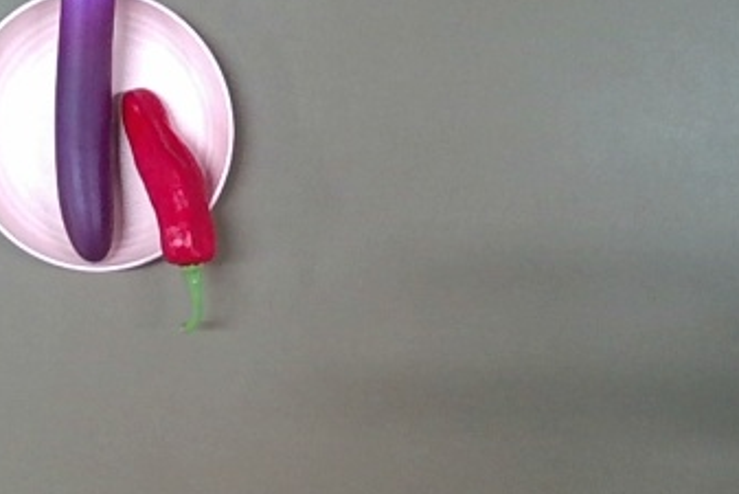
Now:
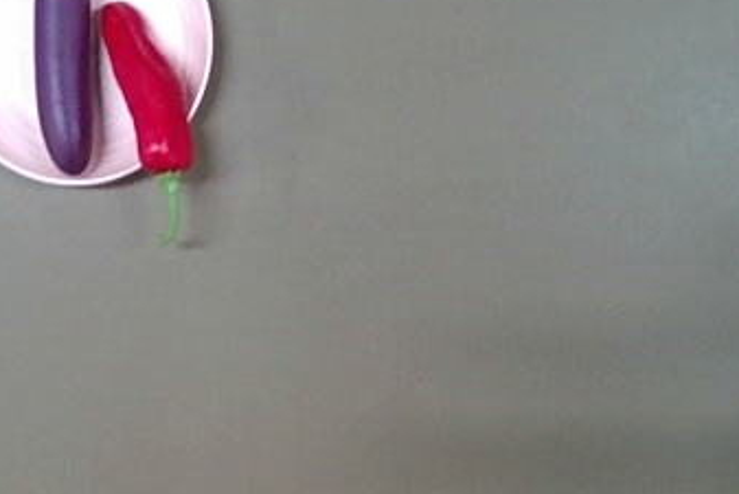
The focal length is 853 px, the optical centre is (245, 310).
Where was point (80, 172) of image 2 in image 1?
[100, 259]
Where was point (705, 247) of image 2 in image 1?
[712, 330]
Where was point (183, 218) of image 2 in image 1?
[204, 304]
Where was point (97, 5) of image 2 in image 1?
[118, 91]
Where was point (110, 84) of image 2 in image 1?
[130, 169]
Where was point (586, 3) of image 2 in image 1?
[601, 93]
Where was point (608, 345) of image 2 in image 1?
[618, 424]
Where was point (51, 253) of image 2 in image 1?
[71, 332]
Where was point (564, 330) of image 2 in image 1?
[575, 409]
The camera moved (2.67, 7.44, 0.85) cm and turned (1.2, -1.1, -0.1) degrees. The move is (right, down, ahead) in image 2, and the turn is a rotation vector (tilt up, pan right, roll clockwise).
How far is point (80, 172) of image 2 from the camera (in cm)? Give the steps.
Match in image 1: (100, 259)
Lens distortion: small
With the camera's turn undone = (100, 259) rotated by (-1.2, 1.1, 0.1) degrees = (117, 277)
Disparity in y = 277 − 172 = 105 px
Pixels from centre = 277 − 310 = -33 px
Depth = (focal length × move down − pixels from centre × move ahead) / disparity = (853 × 7.44 − (-33) × 0.85) / 105 = (6346.32 − (-28.05)) / 105 = 6374.37 / 105 = 60.7 cm
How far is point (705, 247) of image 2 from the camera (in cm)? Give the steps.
Match in image 1: (712, 330)
Lens distortion: small
With the camera's turn undone = (712, 330) rotated by (-1.2, 1.1, 0.1) degrees = (734, 349)
Disparity in y = 349 − 247 = 102 px
Pixels from centre = 349 − 310 = 39 px
Depth = (focal length × move down − pixels from centre × move ahead) / disparity = (853 × 7.44 − 39 × 0.85) / 102 = (6346.32 − 33.15) / 102 = 6313.17 / 102 = 61.9 cm
